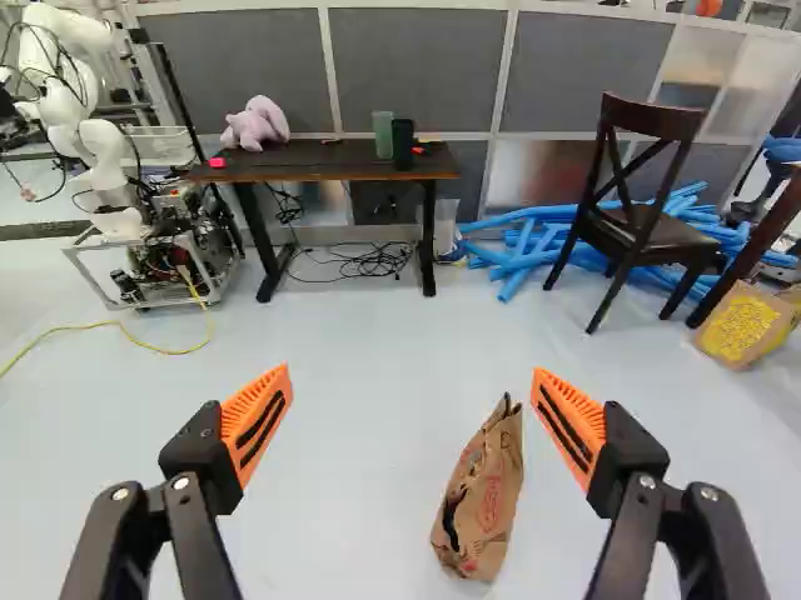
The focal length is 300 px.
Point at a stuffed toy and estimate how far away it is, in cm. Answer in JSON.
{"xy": [255, 121], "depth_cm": 139.6}
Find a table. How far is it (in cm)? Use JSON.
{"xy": [321, 160], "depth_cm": 132.8}
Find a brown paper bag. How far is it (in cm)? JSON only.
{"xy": [487, 493], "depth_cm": 72.6}
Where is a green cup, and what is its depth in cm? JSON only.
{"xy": [382, 133], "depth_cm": 128.5}
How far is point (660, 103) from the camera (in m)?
1.624
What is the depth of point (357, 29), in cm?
137.6
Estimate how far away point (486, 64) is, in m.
1.531
